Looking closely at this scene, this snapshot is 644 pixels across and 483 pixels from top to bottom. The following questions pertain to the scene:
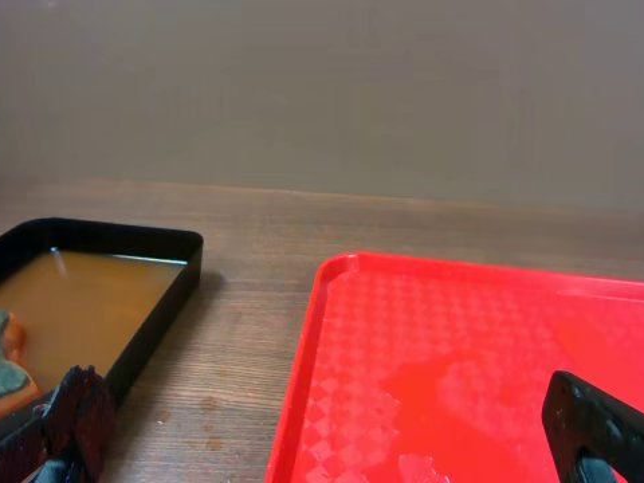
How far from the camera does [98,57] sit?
0.547 meters

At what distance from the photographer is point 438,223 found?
54.4 centimetres

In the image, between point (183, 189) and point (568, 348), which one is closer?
point (568, 348)

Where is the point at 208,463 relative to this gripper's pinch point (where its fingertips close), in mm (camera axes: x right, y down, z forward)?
(-68, 98, 164)

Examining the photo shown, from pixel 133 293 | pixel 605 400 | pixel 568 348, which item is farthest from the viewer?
pixel 133 293

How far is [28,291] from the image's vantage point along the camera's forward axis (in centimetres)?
38.5

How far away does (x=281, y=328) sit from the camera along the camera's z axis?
366 millimetres

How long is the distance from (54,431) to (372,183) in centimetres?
55.4

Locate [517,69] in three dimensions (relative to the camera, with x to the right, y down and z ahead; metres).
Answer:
(0.234, -0.206, 0.515)

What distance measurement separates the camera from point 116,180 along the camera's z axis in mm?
625

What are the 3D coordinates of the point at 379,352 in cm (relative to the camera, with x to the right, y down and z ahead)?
(4.5, 8.7, 34.2)

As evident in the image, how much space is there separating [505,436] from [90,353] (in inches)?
11.75

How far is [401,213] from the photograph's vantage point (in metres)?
0.564

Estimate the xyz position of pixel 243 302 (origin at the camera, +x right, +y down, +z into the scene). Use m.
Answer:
(-0.070, 0.055, 0.393)

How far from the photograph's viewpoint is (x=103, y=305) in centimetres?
37.3

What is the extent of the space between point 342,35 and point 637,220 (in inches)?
18.08

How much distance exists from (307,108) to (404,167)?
151 mm

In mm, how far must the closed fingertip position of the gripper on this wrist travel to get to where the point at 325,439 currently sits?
200

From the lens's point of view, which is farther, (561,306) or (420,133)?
(420,133)

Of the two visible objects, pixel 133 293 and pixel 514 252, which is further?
pixel 514 252

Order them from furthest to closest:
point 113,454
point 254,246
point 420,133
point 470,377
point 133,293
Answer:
point 420,133, point 254,246, point 133,293, point 470,377, point 113,454

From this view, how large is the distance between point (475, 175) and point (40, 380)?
0.529m

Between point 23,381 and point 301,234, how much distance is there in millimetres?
303

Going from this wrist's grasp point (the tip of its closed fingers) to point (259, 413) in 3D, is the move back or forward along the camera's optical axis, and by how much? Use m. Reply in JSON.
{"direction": "forward", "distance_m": 0.195}

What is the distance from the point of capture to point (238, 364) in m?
0.328

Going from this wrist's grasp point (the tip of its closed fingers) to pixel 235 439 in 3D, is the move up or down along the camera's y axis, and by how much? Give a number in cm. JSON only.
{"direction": "down", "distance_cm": 9.0}

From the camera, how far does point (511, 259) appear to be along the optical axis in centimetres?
47.7
